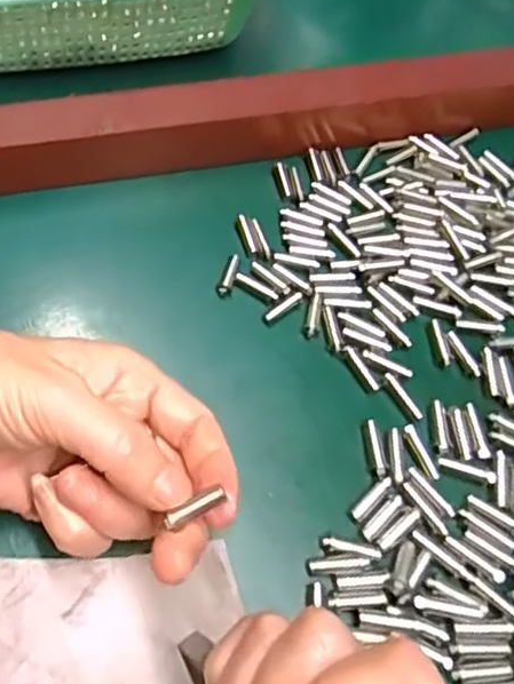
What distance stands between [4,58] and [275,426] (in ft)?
0.752

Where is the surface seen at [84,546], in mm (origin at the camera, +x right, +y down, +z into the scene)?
(-58, 64, 231)

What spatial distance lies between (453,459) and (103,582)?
143 millimetres

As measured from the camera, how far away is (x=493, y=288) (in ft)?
1.100

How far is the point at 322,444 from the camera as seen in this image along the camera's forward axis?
29.4 centimetres

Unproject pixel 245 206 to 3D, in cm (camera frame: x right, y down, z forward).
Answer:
(-0.6, -6.8, 32.8)

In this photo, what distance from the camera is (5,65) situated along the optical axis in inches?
12.75

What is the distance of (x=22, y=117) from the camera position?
28.5cm

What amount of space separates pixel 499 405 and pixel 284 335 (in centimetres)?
9.1

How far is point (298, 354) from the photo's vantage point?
307 mm

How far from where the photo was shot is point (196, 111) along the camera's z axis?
12.03 inches

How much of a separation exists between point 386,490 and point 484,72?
214 mm

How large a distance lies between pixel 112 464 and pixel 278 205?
17.0cm

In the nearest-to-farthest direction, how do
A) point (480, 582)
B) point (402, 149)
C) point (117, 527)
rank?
point (117, 527) < point (480, 582) < point (402, 149)

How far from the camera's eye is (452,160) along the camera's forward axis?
36.0 cm

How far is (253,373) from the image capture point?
0.299 meters

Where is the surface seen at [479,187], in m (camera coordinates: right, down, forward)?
(0.111, -0.082, 0.357)

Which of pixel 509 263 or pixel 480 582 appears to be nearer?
pixel 480 582

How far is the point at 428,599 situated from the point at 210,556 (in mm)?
77

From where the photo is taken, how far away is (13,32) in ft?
0.980

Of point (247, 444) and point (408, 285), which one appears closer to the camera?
point (247, 444)

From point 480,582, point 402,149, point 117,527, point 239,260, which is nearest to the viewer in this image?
point 117,527
